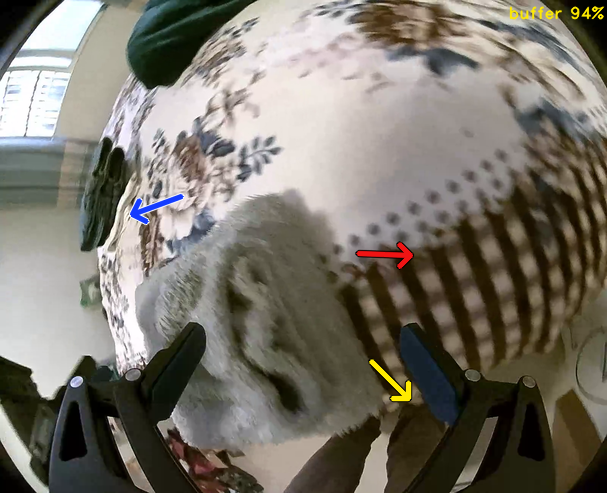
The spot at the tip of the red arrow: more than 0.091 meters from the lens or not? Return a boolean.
true
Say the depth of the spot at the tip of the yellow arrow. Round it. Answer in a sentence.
The spot at the tip of the yellow arrow sits about 0.18 meters away.
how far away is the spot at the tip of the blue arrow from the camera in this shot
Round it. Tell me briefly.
Somewhere near 0.51 meters.
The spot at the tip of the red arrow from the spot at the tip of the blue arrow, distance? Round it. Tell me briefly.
Approximately 0.66 meters.
